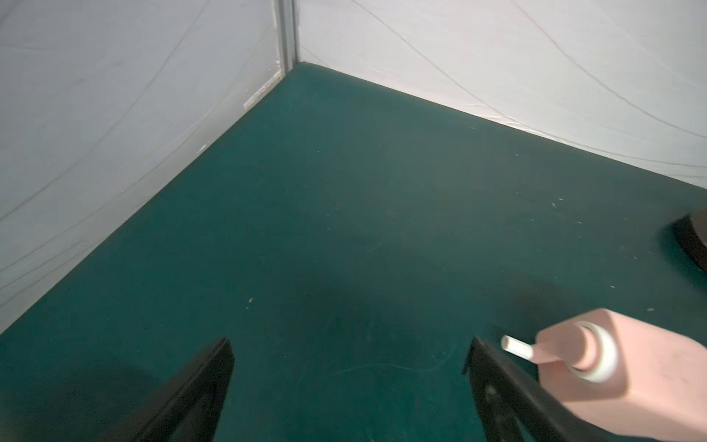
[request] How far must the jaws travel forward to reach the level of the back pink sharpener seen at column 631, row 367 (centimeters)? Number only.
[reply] 3.1
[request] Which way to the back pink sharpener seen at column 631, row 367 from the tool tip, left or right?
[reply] right
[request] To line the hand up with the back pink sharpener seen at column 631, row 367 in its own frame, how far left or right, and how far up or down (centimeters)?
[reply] right: 16.8; down: 5.4
